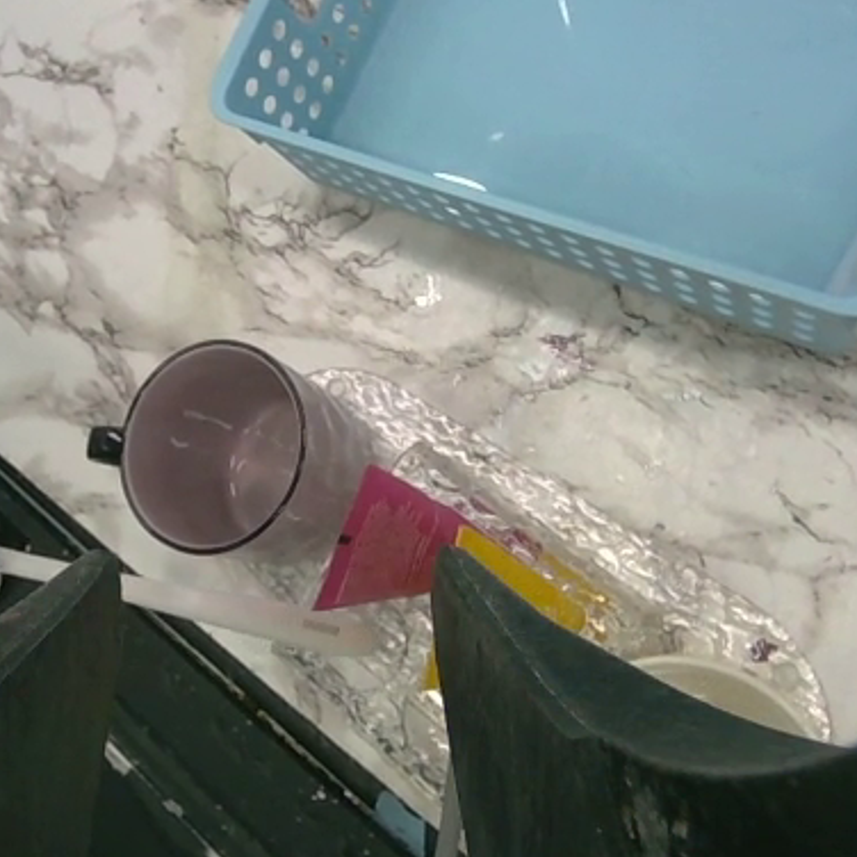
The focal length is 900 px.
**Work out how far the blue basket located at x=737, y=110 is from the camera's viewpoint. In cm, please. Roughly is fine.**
38

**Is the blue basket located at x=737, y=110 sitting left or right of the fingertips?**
right

